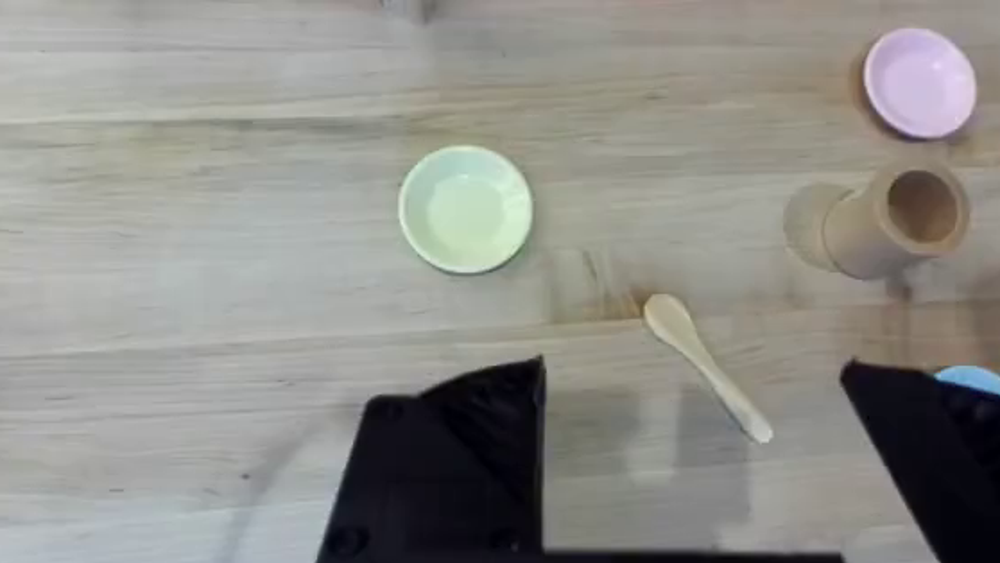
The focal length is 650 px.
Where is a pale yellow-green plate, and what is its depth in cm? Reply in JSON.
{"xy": [465, 196], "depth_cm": 40.0}
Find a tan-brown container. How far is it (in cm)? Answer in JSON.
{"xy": [862, 233], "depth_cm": 38.6}
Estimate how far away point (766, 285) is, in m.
0.42
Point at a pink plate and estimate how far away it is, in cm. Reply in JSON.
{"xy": [918, 69], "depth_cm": 44.7}
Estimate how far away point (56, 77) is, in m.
0.39
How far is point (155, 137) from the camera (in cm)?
39.0
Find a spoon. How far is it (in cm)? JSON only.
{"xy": [667, 314], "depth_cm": 40.0}
